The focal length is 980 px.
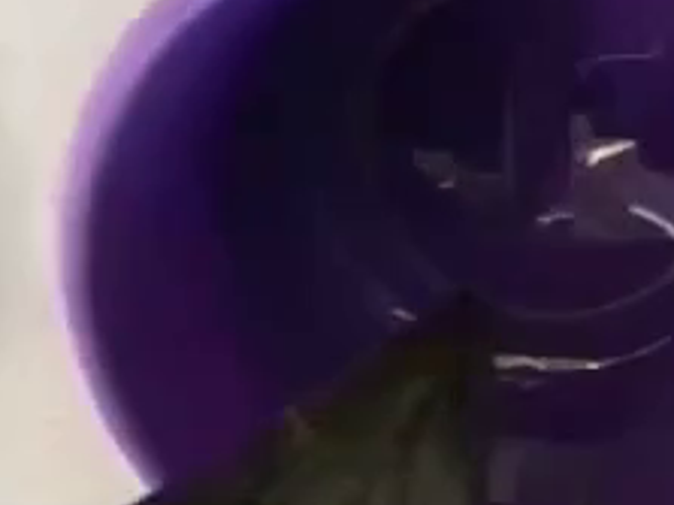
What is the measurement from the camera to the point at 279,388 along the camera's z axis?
0.12 metres

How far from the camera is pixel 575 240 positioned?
13.1 cm

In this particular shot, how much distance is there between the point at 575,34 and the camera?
0.12 meters

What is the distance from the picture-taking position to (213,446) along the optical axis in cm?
10.4

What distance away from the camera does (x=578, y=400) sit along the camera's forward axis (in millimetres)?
121

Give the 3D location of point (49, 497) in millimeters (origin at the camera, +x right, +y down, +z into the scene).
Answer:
(-49, 43, 196)

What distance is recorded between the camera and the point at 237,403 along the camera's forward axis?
0.11 metres

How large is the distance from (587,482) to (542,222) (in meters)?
0.04

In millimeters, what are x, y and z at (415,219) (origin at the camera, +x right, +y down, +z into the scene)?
(11, -4, 133)

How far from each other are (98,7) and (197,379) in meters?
0.09

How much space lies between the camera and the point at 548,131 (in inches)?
5.13

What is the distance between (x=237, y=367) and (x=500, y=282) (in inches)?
1.53

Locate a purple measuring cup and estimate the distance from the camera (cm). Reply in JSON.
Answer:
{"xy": [512, 182], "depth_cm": 13.3}

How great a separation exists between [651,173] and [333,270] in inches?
1.73

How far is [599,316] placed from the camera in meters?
0.13
